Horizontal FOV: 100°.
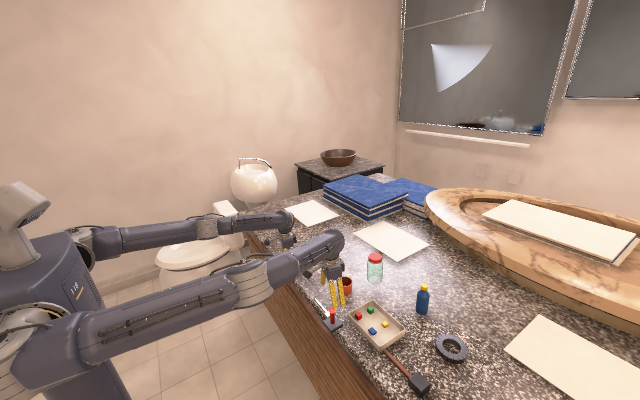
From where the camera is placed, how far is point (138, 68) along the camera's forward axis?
222.9 centimetres

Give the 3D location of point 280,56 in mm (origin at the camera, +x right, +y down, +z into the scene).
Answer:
(-414, -1504, 2809)

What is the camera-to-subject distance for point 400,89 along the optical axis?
11.954ft

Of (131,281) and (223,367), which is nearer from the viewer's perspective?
(223,367)

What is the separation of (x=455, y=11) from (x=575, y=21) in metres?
1.05

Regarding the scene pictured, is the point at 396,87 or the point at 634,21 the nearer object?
the point at 634,21

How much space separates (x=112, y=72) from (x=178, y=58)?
0.52 m

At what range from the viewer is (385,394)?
2.665 ft

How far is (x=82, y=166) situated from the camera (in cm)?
223.0

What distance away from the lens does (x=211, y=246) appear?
224.6 centimetres

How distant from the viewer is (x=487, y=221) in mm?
1469

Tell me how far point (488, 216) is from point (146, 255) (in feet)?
9.78

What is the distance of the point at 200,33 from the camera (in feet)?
7.81

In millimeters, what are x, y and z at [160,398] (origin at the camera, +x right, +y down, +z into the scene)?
(-986, 1227, 1656)

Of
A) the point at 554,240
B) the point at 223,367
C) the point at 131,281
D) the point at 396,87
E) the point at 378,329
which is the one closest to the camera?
the point at 378,329

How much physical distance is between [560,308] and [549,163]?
2.10 metres

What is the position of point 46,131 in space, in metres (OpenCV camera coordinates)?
(-2.096, -0.525, 2.054)

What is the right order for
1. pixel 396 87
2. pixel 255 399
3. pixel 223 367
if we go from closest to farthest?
1. pixel 255 399
2. pixel 223 367
3. pixel 396 87

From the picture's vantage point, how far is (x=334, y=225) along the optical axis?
5.821ft

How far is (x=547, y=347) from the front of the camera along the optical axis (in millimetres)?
890

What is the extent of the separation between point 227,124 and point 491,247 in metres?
2.50

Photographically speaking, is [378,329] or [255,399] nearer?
[378,329]

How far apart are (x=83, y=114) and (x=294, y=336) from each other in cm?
235.5
